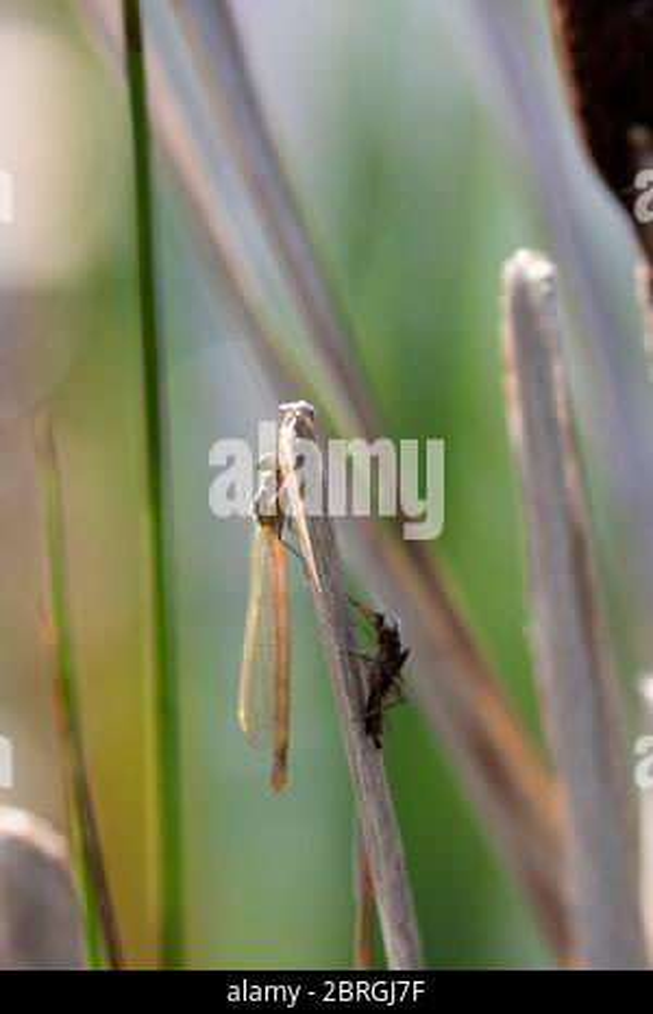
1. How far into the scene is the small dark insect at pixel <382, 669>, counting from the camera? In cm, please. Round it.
28
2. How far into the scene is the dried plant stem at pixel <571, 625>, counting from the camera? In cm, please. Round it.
31
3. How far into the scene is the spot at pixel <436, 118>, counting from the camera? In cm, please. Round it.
44
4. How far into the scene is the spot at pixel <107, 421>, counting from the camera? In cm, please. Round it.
45
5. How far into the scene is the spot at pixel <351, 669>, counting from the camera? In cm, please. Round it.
26
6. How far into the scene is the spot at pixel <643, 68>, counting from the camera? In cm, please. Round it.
29
